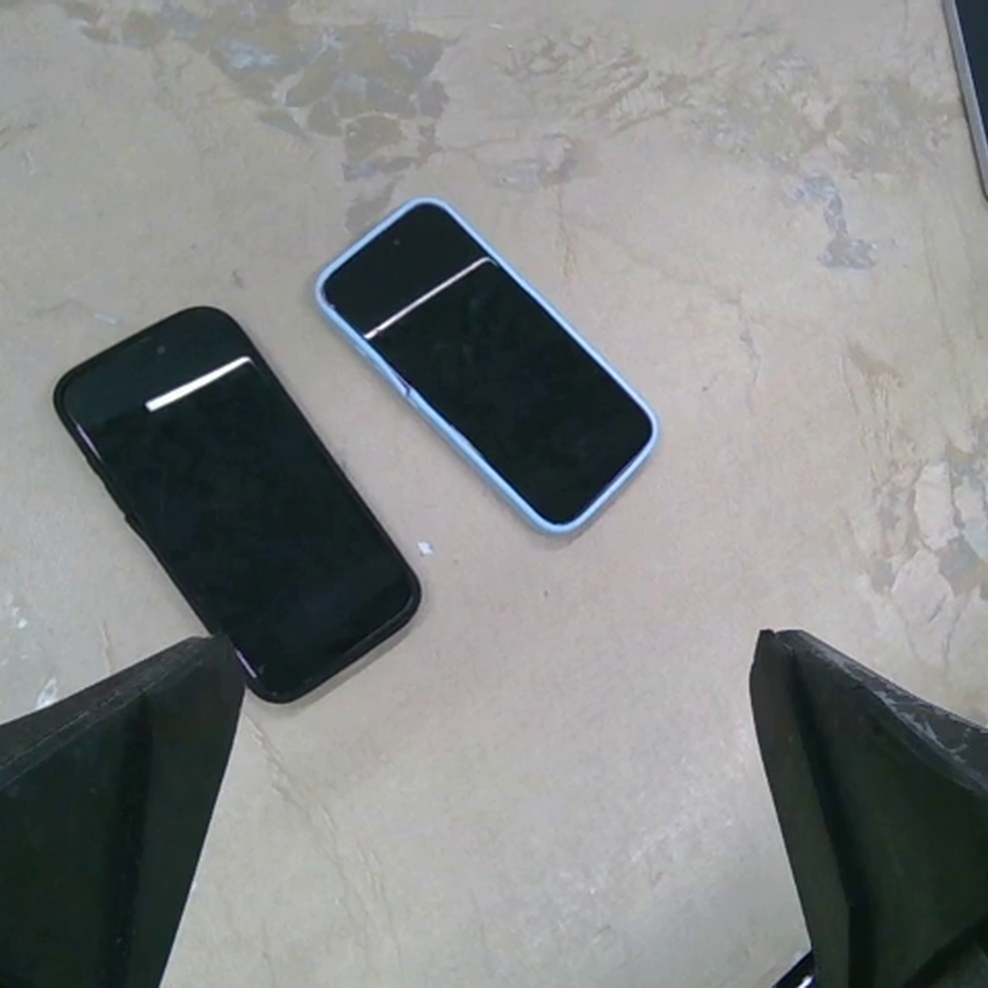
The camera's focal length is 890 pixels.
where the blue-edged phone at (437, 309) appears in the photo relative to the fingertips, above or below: above
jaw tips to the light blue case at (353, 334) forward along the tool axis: 22 cm
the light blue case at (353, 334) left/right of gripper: left
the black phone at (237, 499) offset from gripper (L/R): left 11 cm
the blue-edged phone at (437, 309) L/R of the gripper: left
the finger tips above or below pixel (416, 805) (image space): above
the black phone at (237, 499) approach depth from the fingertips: 15 cm
